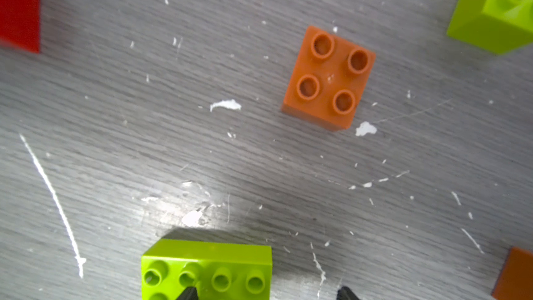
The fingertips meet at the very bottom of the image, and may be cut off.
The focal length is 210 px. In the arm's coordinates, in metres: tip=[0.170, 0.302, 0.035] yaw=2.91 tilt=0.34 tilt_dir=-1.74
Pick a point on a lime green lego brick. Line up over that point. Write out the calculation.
Lime green lego brick: at (227, 269)
Going straight down, the gripper lands at: (272, 288)
Gap right in the picture ~ -0.021 m
Gap up in the picture ~ 0.009 m
Picture right, in the arm's axes = (cos(yaw), sin(yaw)) = (cos(2.91), sin(2.91)) = (-0.973, 0.230)
Picture up, in the arm's axes = (-sin(yaw), cos(yaw)) = (-0.230, -0.973)
Move = gap right * picture right + gap up * picture up = -0.021 * (-0.973, 0.230) + 0.009 * (-0.230, -0.973) = (0.018, -0.014) m
New position = tip + move = (0.170, 0.302) + (0.018, -0.014) = (0.188, 0.288) m
Distance to move = sqrt(0.018**2 + (-0.014)**2) = 0.023 m
Already lined up (within 0.02 m)? 0.023 >= 0.02, so no
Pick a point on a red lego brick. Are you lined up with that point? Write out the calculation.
Red lego brick: at (334, 63)
Going straight down, the gripper lands at: (272, 288)
Gap right in the picture ~ 0.025 m
Gap up in the picture ~ 0.095 m
Picture right, in the arm's axes = (cos(yaw), sin(yaw)) = (cos(2.91), sin(2.91)) = (-0.973, 0.230)
Picture up, in the arm's axes = (-sin(yaw), cos(yaw)) = (-0.230, -0.973)
Move = gap right * picture right + gap up * picture up = 0.025 * (-0.973, 0.230) + 0.095 * (-0.230, -0.973) = (-0.046, -0.087) m
New position = tip + move = (0.170, 0.302) + (-0.046, -0.087) = (0.124, 0.215) m
Distance to move = sqrt((-0.046)**2 + (-0.087)**2) = 0.098 m
Lined up (within 0.02 m)? 0.098 >= 0.02, so no
